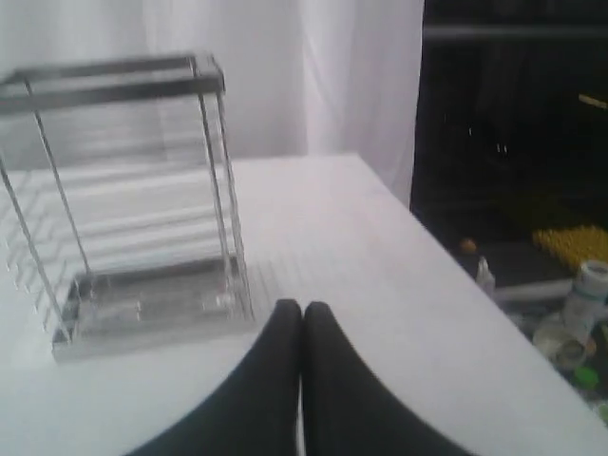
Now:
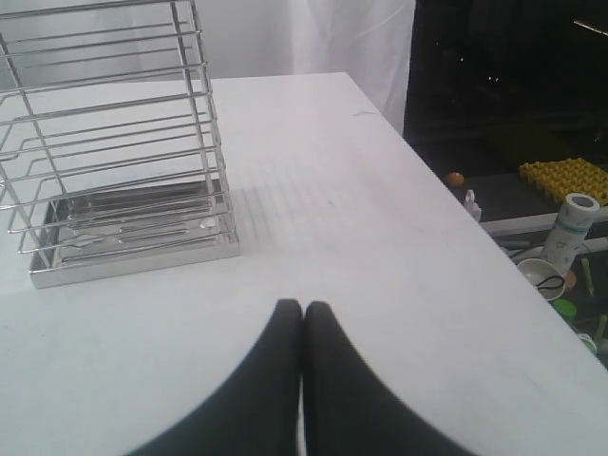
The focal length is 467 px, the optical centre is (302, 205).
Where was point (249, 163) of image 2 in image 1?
[263, 239]
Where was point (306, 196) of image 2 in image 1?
[318, 270]
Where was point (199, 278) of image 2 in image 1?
[214, 354]
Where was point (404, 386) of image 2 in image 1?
on the gripper
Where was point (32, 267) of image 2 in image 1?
[54, 342]
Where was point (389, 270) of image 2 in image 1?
[401, 344]
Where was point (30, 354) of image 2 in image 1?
[50, 431]
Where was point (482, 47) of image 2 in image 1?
[487, 122]
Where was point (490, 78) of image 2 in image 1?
[499, 151]
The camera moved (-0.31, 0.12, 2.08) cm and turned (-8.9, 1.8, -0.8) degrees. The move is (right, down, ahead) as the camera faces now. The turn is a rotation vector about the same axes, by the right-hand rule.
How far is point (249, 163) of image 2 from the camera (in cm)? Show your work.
Match in image 1: (263, 239)
Lens distortion: small
Corrected for the turn = (263, 239) rotated by (8.9, -1.8, 0.8) degrees = (248, 166)
Disparity in y = 166 - 163 = 3 px, too small to triangulate
Depth by eye ≈ 53.3 cm
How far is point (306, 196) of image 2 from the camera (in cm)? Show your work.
Match in image 1: (318, 270)
Lens distortion: small
Corrected for the turn = (318, 270) rotated by (8.9, -1.8, 0.8) degrees = (303, 197)
Disparity in x = 303 - 306 = -3 px, too small to triangulate
Depth by eye ≈ 47.8 cm
